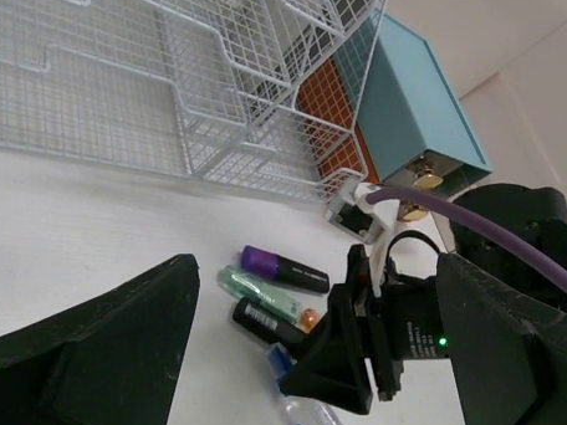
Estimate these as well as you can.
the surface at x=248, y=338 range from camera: 42.5 centimetres
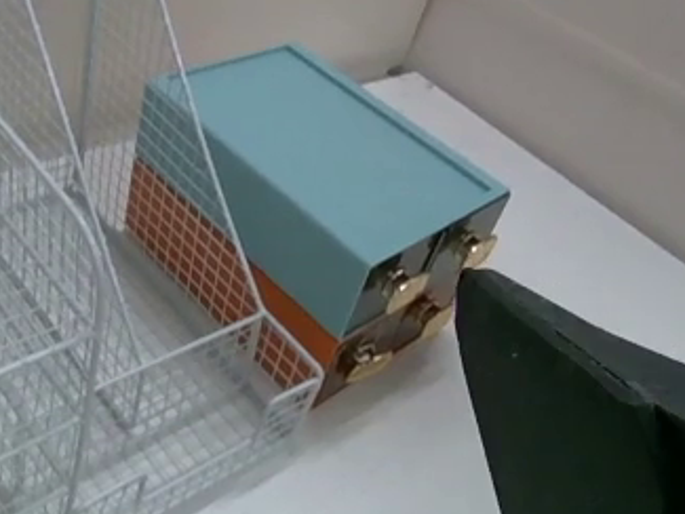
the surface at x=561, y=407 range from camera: 10.8 centimetres
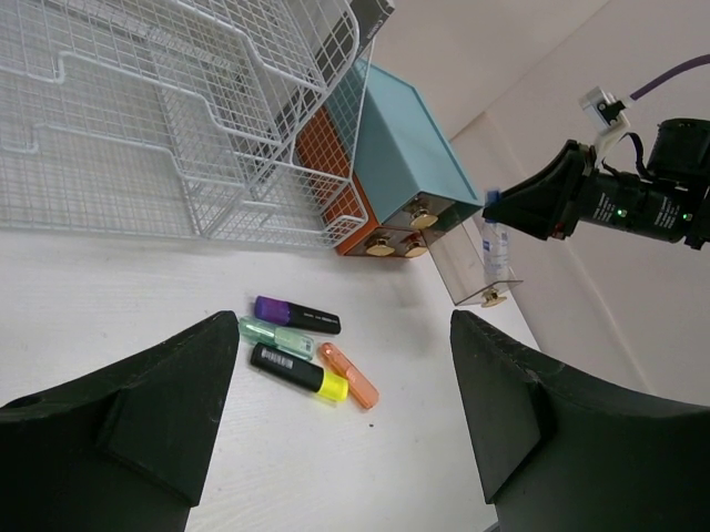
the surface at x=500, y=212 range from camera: 51.7 centimetres
